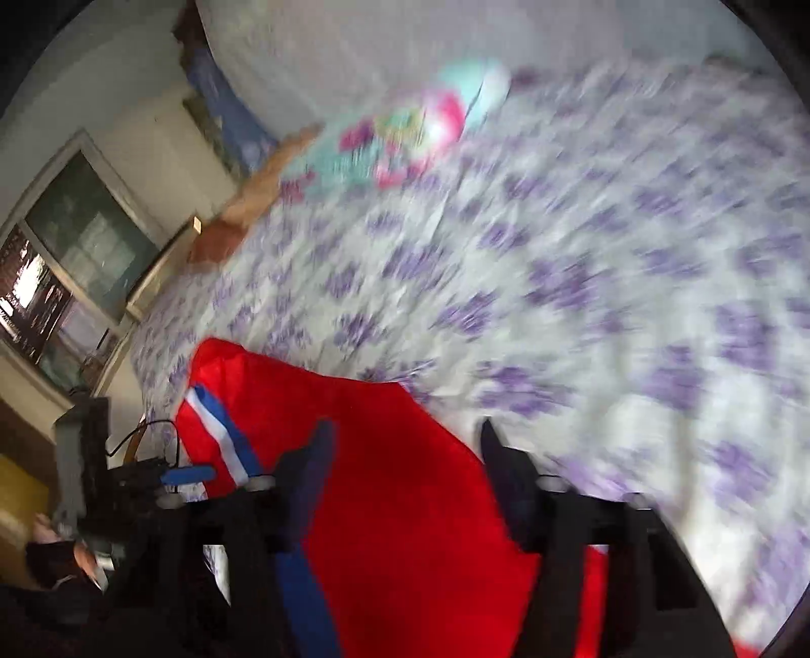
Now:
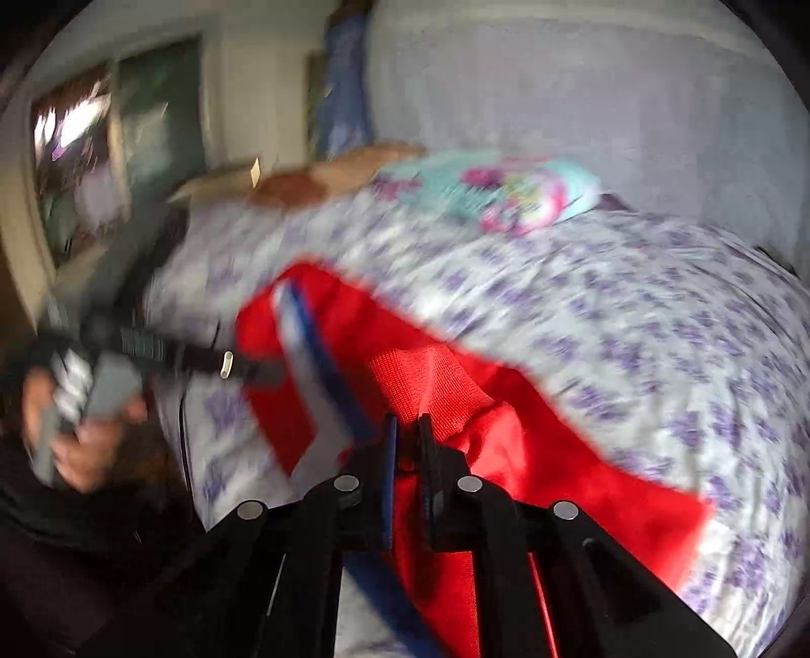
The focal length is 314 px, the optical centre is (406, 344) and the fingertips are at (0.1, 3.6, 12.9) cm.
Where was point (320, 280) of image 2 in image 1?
[219, 356]
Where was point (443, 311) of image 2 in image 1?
[337, 325]
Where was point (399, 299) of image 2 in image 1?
[292, 336]
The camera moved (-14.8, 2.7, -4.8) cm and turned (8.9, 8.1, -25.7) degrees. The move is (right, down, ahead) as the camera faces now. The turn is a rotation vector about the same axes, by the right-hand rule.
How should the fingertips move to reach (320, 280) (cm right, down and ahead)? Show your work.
Match in image 1: (219, 356)
Lens distortion: too large to triangulate
Depth ≈ 29.5 cm
Right of the camera ≈ -8.4 cm
Down from the camera ≈ -6.3 cm
Offset = (right, down, depth) - fingertips = (-8.4, -6.3, 29.5) - (0.1, 3.6, 12.9) = (-8.5, -9.9, 16.6) cm
Between the fingers? no
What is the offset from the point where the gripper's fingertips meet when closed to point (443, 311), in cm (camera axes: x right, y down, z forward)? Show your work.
Match in image 1: (337, 325)
Lens distortion: small
With the camera's turn undone = (337, 325) rotated by (-8.9, -8.1, 25.7) degrees = (295, 333)
Shift in x = 295 - 443 = -148 px
Pixels from centre = 295 - 406 = -111 px
Depth = (focal length * move right - pixels from centre * move ahead) / shift = (314 * (-14.8) - (-111) * (-4.8)) / (-148) = (-4647.2 - 532.8) / (-148) = -5180 / (-148) = 35.0 cm
Right of the camera = (x - centre x) * depth / focal length = (443 - 406) * 35.0 / 314 = 4.1 cm
Down from the camera = (y - centre y) * depth / focal length = (311 - 344) * 35.0 / 314 = -3.7 cm
Offset = (right, down, depth) - fingertips = (4.1, -3.7, 35.0) - (0.1, 3.6, 12.9) = (4.0, -7.3, 22.1) cm
Between the fingers? no
